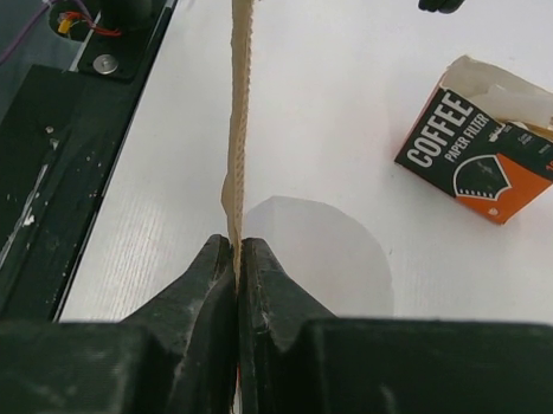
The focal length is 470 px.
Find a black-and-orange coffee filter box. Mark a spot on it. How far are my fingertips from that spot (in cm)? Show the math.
Where the fingertips would meet: pixel (236, 248), depth ≈ 14.9 cm
Black-and-orange coffee filter box: pixel (493, 137), depth ≈ 41.8 cm
Ahead = object depth - fingertip depth = 41.8 - 14.9 = 26.9 cm
Right of the fingertips ≈ 22.7 cm
Down from the fingertips ≈ -6.6 cm
Total distance = √(ahead² + right² + down²) = √(26.9² + 22.7² + (-6.6)²) = 35.8 cm
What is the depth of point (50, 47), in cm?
57.0
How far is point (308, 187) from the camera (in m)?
0.502
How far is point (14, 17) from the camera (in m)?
0.590
